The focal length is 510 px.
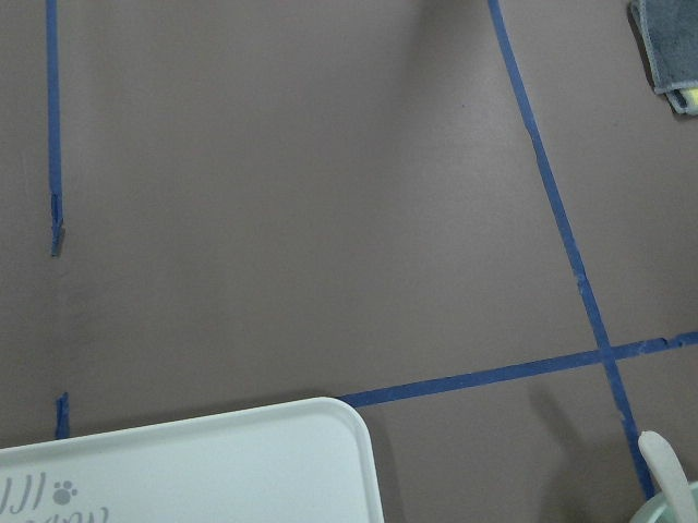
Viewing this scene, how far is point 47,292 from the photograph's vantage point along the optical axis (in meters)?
0.38

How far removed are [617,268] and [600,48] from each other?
8.21 inches

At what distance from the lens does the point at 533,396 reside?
371mm

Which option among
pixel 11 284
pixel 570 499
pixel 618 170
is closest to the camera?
pixel 570 499

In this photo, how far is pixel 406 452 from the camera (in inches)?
14.09

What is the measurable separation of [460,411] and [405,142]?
22.0 cm

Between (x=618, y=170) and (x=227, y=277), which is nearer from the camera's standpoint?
(x=227, y=277)

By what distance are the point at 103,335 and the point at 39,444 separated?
0.269 ft

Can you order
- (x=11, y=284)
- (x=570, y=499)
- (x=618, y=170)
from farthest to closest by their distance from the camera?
(x=618, y=170)
(x=11, y=284)
(x=570, y=499)

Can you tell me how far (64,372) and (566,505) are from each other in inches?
14.50

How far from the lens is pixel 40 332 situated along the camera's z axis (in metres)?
0.38

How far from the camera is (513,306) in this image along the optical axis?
38.9 cm

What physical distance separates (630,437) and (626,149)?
0.768 feet

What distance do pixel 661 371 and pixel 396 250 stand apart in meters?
0.22

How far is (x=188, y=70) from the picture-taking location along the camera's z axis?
1.447 feet

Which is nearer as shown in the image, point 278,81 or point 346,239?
point 346,239

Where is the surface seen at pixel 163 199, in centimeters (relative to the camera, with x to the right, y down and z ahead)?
(-14.9, -5.2, 40.7)

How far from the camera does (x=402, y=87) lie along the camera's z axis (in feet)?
1.45

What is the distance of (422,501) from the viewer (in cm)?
34.9

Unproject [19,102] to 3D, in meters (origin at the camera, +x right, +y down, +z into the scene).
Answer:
(-0.280, -0.137, 0.428)

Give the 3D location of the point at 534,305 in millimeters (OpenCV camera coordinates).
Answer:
(143, 32, 390)

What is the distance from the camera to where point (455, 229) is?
1.332 feet
